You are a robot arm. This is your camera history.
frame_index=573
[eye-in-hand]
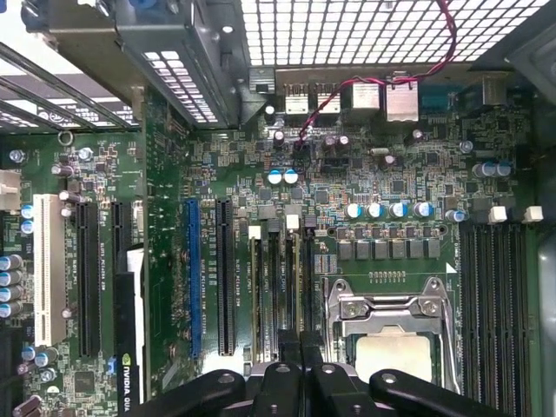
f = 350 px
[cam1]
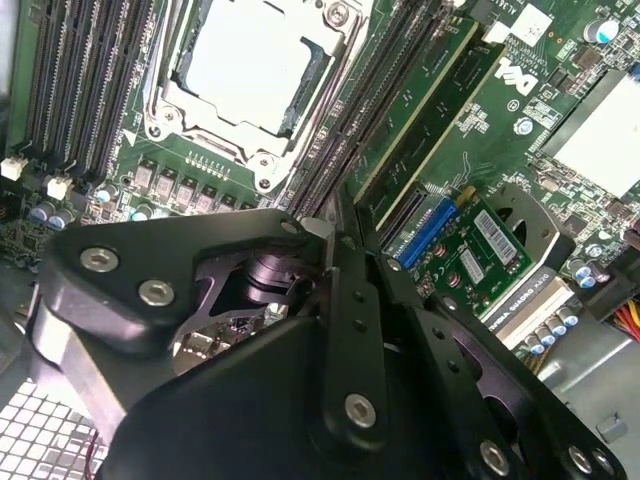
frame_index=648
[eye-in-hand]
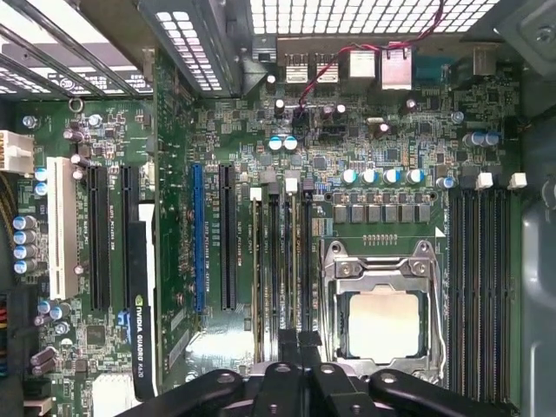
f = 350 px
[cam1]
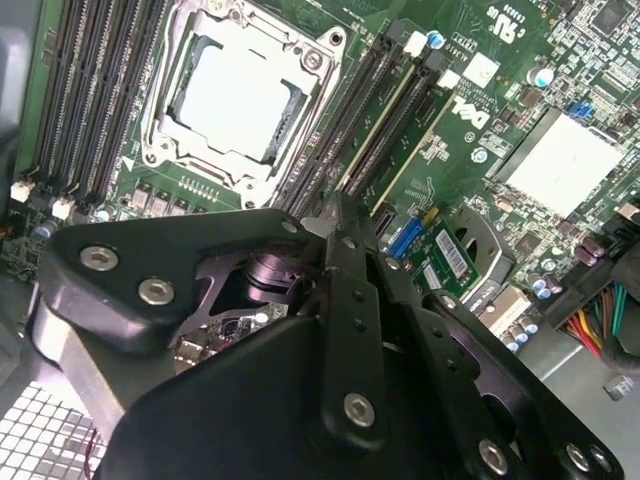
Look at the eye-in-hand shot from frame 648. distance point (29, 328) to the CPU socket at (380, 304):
21.5 cm
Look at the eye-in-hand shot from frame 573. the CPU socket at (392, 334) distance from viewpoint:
19.8 cm
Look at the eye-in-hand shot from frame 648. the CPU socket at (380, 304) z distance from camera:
21.2 cm
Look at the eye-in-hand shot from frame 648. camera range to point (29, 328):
20.7 cm
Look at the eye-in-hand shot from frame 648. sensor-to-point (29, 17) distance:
12.6 cm
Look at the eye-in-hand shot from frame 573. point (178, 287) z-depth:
17.0 cm
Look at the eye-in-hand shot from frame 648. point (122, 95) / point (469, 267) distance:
24.3 cm
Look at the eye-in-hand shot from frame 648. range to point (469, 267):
21.5 cm
